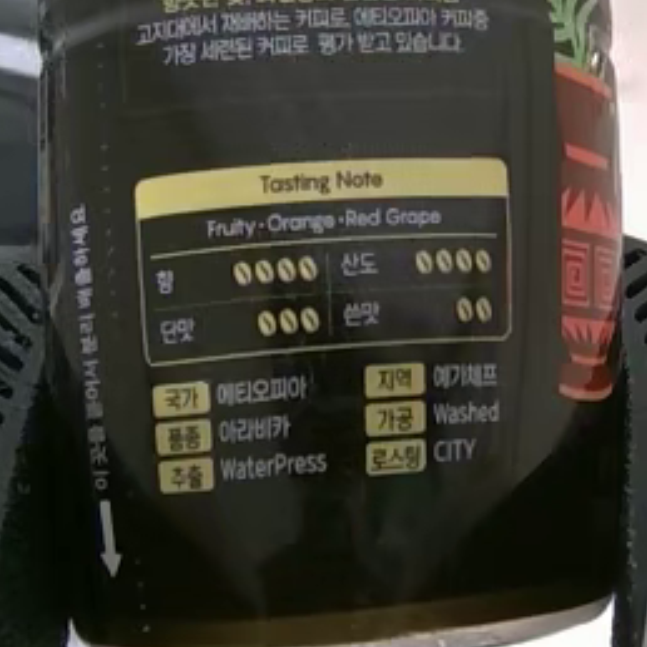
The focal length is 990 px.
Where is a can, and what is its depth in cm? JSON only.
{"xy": [334, 176], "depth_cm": 8.5}
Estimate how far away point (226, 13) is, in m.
0.086
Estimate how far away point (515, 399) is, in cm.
8.8
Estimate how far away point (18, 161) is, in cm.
116.5
